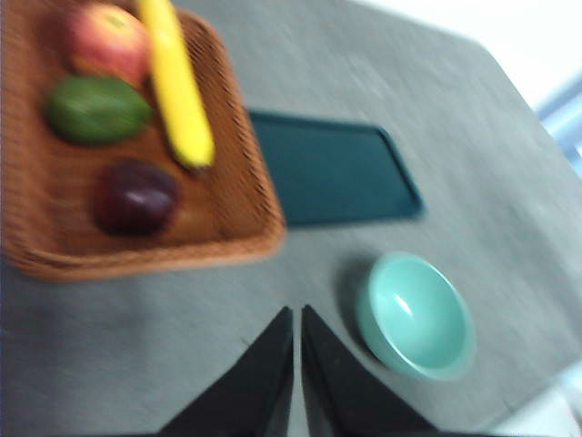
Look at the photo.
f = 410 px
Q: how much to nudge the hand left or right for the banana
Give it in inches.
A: 4 to the left
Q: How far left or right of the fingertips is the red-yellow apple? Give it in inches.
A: 6 to the left
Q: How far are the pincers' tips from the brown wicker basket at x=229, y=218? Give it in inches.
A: 10
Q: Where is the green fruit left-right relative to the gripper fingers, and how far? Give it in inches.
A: 6 to the left
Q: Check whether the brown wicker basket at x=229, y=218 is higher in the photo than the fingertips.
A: yes
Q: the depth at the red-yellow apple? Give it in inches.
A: 14
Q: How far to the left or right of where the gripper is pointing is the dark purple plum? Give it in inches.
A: 5 to the left
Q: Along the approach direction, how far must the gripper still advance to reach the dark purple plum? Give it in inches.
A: 7
